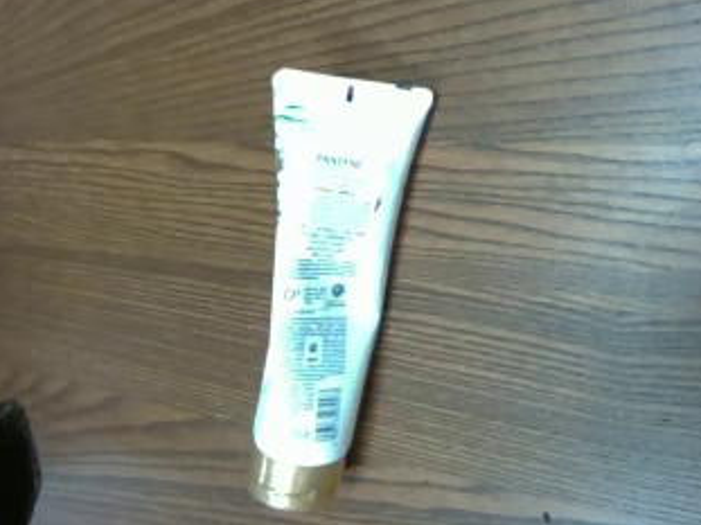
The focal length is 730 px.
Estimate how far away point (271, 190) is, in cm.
41.4
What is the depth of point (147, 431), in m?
0.464
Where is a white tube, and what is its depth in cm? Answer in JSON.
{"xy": [350, 122], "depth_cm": 35.4}
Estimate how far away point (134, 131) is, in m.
0.468
